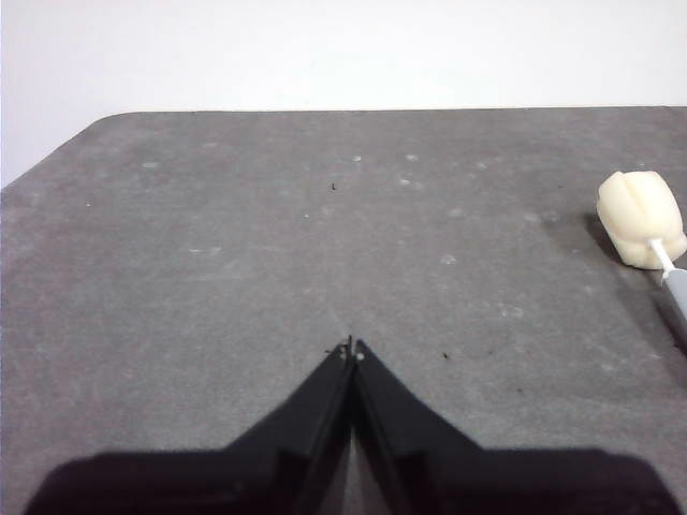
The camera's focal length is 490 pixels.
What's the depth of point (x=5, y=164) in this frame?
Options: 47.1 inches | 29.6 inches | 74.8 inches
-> 29.6 inches
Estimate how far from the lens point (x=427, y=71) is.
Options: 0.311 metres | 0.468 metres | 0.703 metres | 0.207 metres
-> 0.703 metres
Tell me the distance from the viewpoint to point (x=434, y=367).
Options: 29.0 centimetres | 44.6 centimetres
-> 29.0 centimetres
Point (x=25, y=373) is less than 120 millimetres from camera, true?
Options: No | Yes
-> No
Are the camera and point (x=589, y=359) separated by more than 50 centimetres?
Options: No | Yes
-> No
